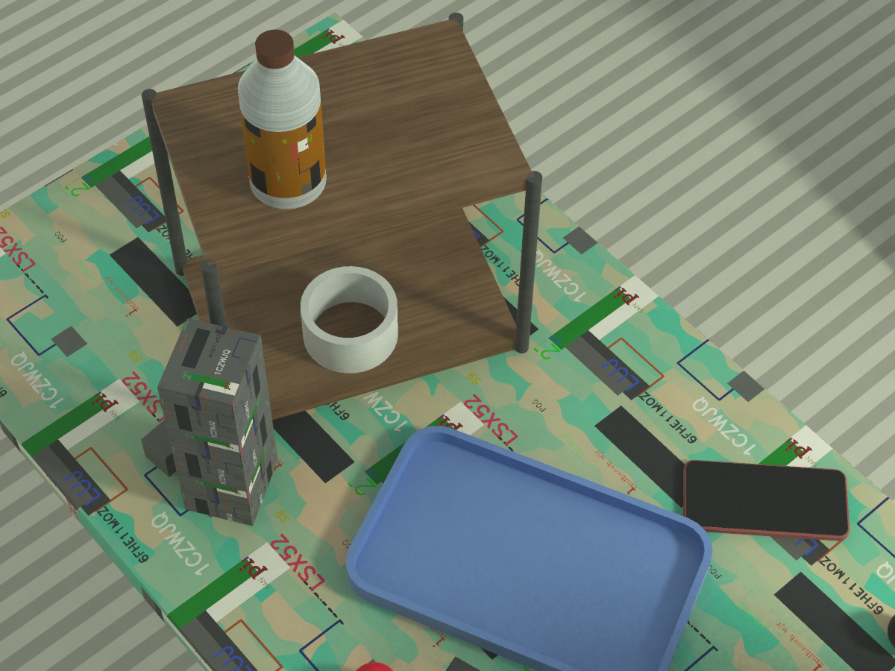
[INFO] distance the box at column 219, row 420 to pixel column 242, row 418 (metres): 0.02
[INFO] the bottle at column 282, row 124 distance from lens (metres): 1.44
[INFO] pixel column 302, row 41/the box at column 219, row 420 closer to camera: box at column 219, row 420
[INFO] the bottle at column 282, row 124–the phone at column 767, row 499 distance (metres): 0.58
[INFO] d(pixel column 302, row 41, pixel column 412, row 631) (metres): 0.73
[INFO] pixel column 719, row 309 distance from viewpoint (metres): 2.69
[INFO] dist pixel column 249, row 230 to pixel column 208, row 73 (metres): 1.49
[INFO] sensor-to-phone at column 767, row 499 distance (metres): 1.66
